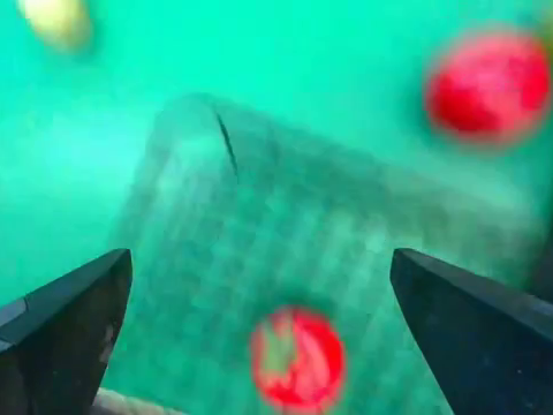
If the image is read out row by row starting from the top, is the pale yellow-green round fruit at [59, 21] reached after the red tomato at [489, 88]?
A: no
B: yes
A

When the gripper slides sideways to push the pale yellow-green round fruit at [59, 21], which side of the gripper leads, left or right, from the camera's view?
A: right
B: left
B

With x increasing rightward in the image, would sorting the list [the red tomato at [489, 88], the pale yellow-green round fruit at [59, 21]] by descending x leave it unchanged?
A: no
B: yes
B

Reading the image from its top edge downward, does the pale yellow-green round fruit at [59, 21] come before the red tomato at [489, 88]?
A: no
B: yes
B

